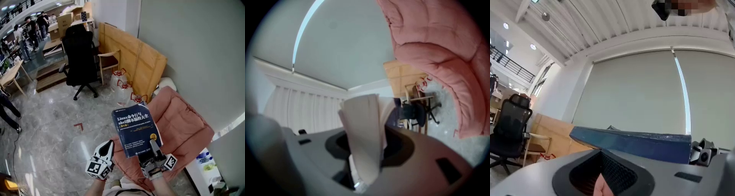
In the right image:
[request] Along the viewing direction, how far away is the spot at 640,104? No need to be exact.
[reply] It's about 108 centimetres away.
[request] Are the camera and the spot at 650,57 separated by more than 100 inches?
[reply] no
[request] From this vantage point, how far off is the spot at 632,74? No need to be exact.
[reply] Around 136 centimetres.
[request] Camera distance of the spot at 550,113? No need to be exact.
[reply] Around 144 centimetres.
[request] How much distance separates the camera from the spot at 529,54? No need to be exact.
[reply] 425 centimetres or so.
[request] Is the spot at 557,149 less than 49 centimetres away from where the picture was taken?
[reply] no
